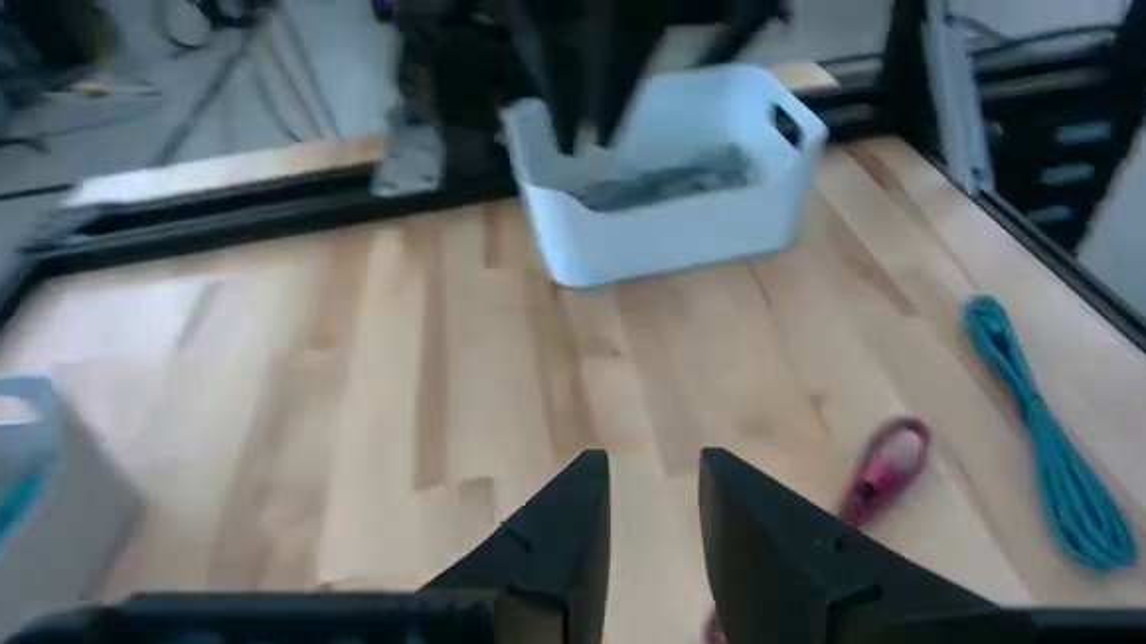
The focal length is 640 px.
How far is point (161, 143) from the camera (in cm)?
275.2
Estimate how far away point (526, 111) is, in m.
0.48
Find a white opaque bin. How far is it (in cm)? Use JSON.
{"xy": [704, 109], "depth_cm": 52.2}
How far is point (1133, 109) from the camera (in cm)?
58.0
